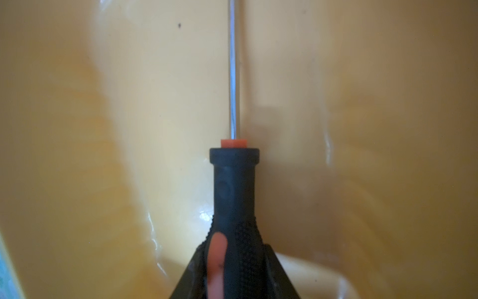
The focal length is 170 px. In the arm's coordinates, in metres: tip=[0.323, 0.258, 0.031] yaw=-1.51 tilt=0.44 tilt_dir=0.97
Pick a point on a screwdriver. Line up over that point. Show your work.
Screwdriver: at (256, 277)
Spot straight below the gripper: (233, 251)
Gap right in the picture ≈ 0.016 m
Gap up in the picture ≈ 0.005 m (measured parallel to the ground, though from here the point appears below the landing spot)
Picture right, in the arm's axes = (cos(yaw), sin(yaw)) = (cos(-1.51), sin(-1.51)) = (0.061, -0.998)
Picture up, in the arm's axes = (-sin(yaw), cos(yaw)) = (0.998, 0.061)
Move = gap right × picture right + gap up × picture up = 0.016 × (0.061, -0.998) + 0.005 × (0.998, 0.061) = (0.006, -0.016) m
New position = tip + move = (0.323, 0.258) + (0.006, -0.016) = (0.329, 0.242) m
Length of the move = √(0.006² + (-0.016)²) = 0.017 m
Lined up already (within 0.02 m)? 0.017 < 0.02, so yes
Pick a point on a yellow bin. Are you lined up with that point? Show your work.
Yellow bin: at (359, 75)
Spot straight below the gripper: (233, 251)
Gap right in the picture ≈ 0.054 m
Gap up in the picture ≈ 0.087 m
Picture right, in the arm's axes = (cos(yaw), sin(yaw)) = (cos(-1.51), sin(-1.51)) = (0.061, -0.998)
Picture up, in the arm's axes = (-sin(yaw), cos(yaw)) = (0.998, 0.061)
Move = gap right × picture right + gap up × picture up = 0.054 × (0.061, -0.998) + 0.087 × (0.998, 0.061) = (0.090, -0.049) m
New position = tip + move = (0.323, 0.258) + (0.090, -0.049) = (0.413, 0.209) m
Length of the move = √(0.090² + (-0.049)²) = 0.102 m
Lined up (within 0.02 m)? 0.102 ≥ 0.02, so no
